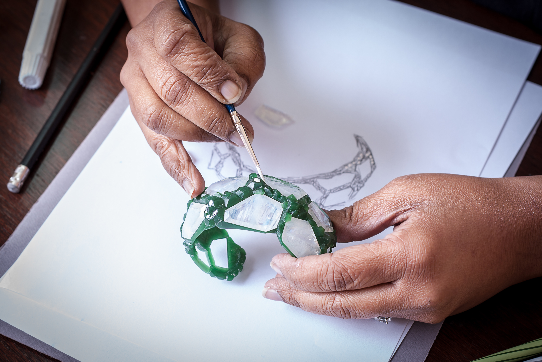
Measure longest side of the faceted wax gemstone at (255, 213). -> 0.027 m
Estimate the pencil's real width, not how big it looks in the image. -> 0.008 m
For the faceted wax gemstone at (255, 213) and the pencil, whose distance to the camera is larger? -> the pencil
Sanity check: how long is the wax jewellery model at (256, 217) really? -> 0.069 m
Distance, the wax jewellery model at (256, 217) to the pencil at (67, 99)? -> 0.160 m
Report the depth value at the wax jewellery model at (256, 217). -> 0.226 m
